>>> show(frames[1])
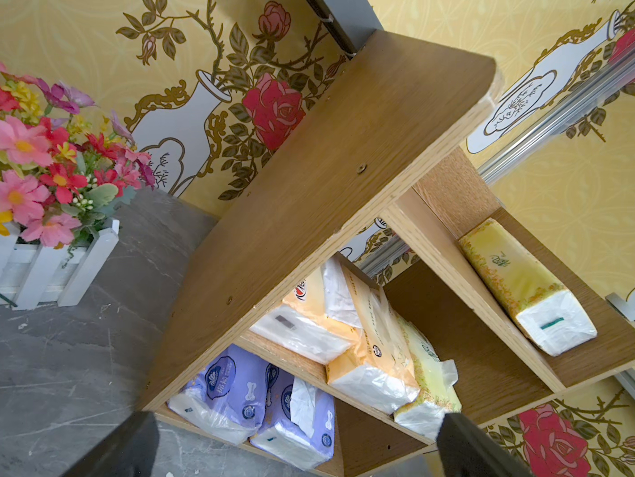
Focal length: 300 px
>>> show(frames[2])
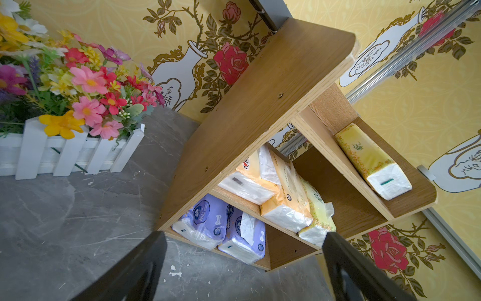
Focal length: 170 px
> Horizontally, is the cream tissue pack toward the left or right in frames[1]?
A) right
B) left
A) right
